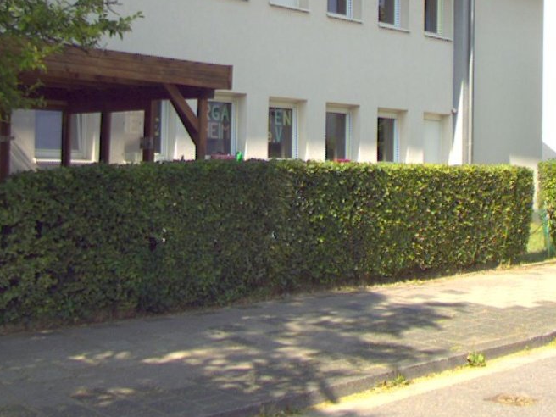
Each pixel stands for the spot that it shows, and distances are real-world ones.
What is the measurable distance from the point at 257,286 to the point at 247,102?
266 inches

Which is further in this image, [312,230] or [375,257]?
[375,257]

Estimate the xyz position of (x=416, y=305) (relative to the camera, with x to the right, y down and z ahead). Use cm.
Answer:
(145, 98, 906)

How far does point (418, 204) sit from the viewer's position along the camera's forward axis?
446 inches

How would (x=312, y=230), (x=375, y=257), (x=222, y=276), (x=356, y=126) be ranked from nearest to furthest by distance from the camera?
(x=222, y=276)
(x=312, y=230)
(x=375, y=257)
(x=356, y=126)

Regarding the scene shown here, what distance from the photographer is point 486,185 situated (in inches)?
486

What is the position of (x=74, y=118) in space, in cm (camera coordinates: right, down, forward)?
(-283, -120, 1139)

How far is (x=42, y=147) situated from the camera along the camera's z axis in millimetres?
12986

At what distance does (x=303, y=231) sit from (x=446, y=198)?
285cm

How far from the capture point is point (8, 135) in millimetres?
12243

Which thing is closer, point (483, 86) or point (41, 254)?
point (41, 254)

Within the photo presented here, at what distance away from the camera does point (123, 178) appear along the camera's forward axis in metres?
7.78

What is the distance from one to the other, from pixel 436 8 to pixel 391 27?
247cm

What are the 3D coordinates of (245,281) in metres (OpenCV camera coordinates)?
(-0.37, 0.77, 9.18)

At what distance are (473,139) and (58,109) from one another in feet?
38.2

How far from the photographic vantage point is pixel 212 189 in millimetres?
8612

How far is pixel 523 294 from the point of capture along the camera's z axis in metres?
10.1

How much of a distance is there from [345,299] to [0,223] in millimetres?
3971

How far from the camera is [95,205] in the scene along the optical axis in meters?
7.59

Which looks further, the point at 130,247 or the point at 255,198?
the point at 255,198

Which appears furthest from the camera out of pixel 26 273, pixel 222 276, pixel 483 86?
pixel 483 86

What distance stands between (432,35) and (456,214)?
28.3 feet

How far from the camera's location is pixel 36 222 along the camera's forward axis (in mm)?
7624
